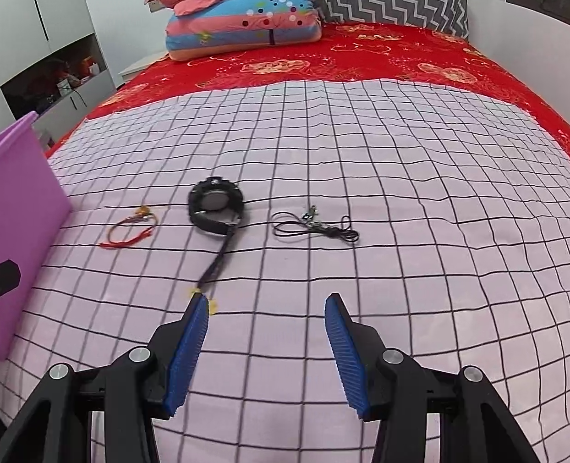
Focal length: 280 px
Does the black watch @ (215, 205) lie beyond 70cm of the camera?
no
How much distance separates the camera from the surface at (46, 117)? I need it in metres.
1.270m
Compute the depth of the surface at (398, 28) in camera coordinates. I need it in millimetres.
1199mm
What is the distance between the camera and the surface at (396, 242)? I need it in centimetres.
28.6cm
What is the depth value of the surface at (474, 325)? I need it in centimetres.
21.3cm
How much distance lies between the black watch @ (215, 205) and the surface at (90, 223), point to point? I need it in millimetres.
214mm
